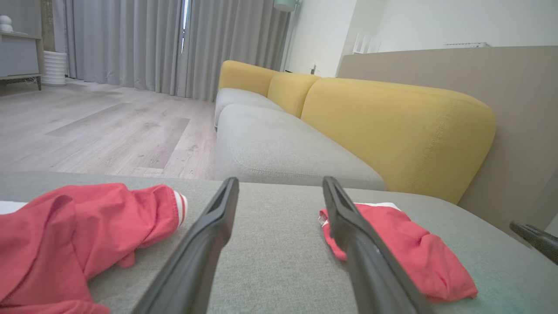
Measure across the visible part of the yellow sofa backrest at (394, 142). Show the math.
Actual size ≈ 40.8 cm
Edge pixels: (386, 184), (405, 85)
Apparent size = sqrt((405 - 386)^2 + (184 - 85)^2) = 101 px
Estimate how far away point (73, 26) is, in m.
2.58
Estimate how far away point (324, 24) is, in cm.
212.0
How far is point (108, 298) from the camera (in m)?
0.17
